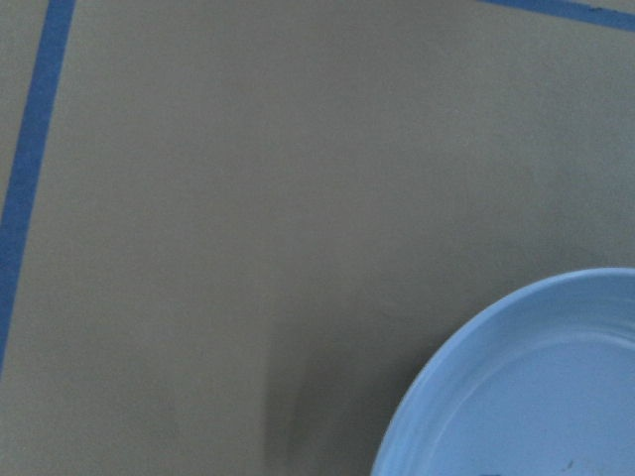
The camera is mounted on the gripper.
**Question:** Quick one: how much further out is point (x=432, y=98) than point (x=155, y=368)? I need it in cm.
**Answer:** 3.1

**Question:** Quick one: how much further out is point (x=382, y=15) than point (x=184, y=326)? I need it in cm.
**Answer:** 2.9

**Question:** What is the depth value of point (x=359, y=367)? I need it in cm.
**Answer:** 18.1

**Question:** What's the length of the vector from point (x=184, y=326) to point (x=382, y=15)? I need it in cm.
**Answer:** 15.6

